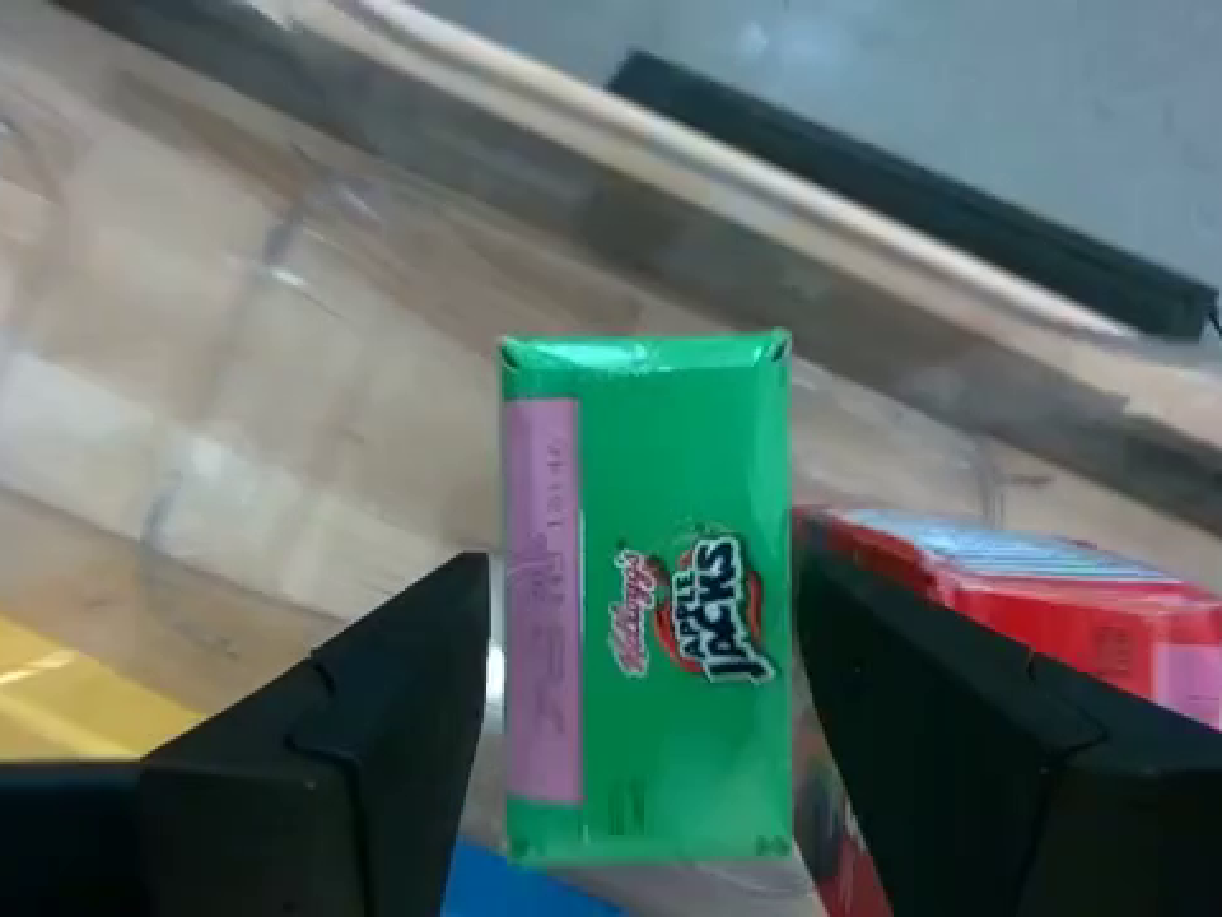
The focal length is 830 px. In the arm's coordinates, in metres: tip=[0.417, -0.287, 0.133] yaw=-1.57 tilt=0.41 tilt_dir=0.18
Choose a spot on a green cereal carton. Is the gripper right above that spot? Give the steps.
Green cereal carton: at (647, 475)
Going straight down, the gripper lands at: (661, 600)
Gap right in the picture ≈ -0.001 m
Gap up in the picture ≈ 0.016 m
Picture right, in the arm's axes = (cos(yaw), sin(yaw)) = (cos(-1.57), sin(-1.57)) = (0.001, -1.000)
Picture up, in the arm's axes = (-sin(yaw), cos(yaw)) = (1.000, 0.001)
Move = gap right · picture right + gap up · picture up = -0.001 · (0.001, -1.000) + 0.016 · (1.000, 0.001) = (0.016, 0.001) m
New position = tip + move = (0.417, -0.287) + (0.016, 0.001) = (0.433, -0.286) m
Length of the move = √(0.016² + 0.001²) = 0.016 m
Lined up (within 0.02 m)? 0.016 < 0.02, so yes
